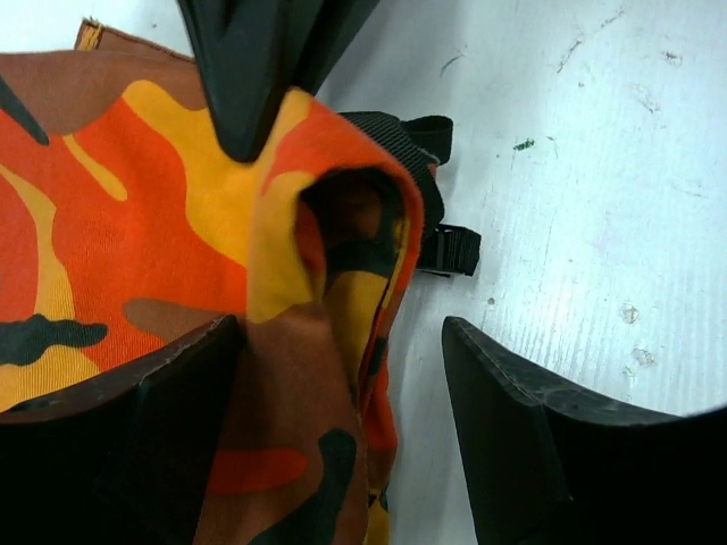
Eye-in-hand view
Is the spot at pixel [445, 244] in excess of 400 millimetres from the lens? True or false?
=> False.
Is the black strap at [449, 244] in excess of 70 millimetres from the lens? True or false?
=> True.
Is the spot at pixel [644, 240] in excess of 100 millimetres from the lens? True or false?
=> True.
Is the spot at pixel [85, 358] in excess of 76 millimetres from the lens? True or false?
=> True.
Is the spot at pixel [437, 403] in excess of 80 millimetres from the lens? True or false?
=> True.
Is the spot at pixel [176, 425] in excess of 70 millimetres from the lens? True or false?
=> True.
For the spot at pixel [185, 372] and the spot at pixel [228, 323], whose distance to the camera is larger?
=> The spot at pixel [228, 323].
